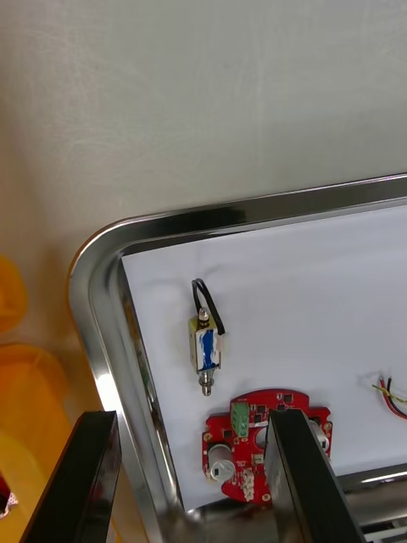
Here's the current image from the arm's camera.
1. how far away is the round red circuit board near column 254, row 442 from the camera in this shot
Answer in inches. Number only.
8.9
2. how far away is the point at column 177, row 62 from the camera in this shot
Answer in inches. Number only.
6.0
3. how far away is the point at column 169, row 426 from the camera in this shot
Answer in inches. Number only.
8.8
